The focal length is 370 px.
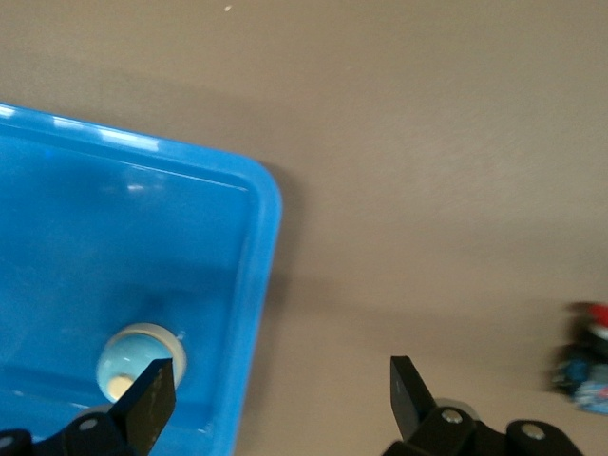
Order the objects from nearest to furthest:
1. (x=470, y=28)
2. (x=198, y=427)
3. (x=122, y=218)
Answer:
1. (x=470, y=28)
2. (x=122, y=218)
3. (x=198, y=427)

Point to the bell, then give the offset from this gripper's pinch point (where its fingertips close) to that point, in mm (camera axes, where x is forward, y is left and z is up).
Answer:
[132, 365], offset (103, 116, -39)

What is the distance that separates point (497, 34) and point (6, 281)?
1.403 ft

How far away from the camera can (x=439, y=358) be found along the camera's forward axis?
0.302 metres

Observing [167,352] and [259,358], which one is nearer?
[167,352]

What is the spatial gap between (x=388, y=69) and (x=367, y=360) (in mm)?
229

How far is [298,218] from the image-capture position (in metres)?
0.287

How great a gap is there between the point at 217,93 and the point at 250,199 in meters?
0.082

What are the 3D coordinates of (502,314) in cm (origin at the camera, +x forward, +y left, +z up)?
(29.4, -15.8, -6.9)

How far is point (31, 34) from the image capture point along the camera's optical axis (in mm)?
270

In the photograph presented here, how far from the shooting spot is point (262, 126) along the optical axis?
277 mm

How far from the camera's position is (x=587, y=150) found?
0.898 ft

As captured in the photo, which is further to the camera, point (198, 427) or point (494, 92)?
point (198, 427)

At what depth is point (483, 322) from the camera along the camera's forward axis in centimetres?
29.6

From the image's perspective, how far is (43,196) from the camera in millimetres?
287

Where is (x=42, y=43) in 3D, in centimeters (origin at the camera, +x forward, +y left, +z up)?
(27.1, 19.6, 13.9)

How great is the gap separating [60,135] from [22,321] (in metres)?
0.169

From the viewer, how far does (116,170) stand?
0.926 ft

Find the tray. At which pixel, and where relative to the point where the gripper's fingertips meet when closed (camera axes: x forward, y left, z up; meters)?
(256,313), offset (0.103, 0.026, -0.002)
